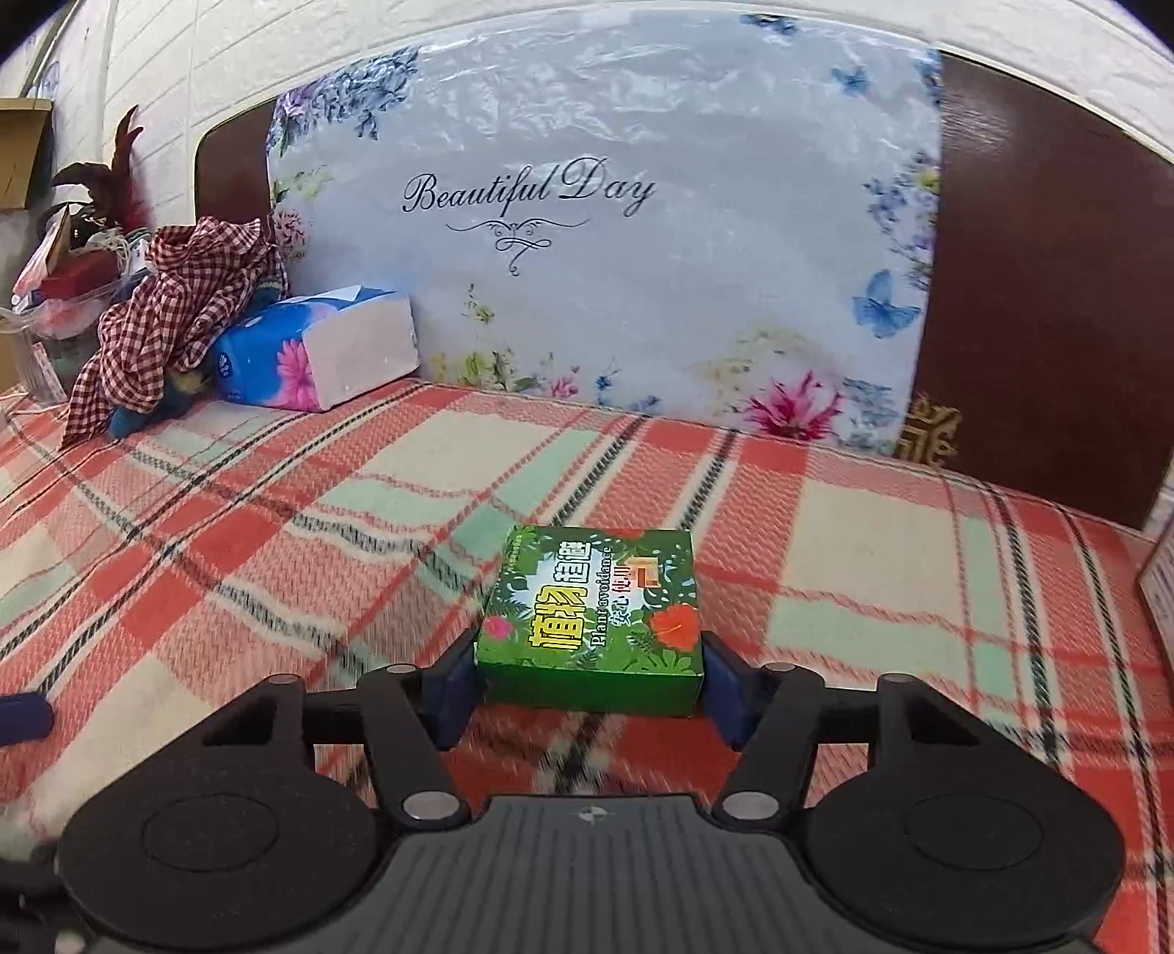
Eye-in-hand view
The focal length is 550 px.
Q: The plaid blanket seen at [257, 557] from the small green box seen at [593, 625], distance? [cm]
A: 14.7 cm
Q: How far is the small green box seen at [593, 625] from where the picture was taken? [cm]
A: 12.9 cm
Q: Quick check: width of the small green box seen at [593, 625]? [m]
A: 0.052 m
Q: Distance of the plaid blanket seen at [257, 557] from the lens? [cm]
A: 18.7 cm
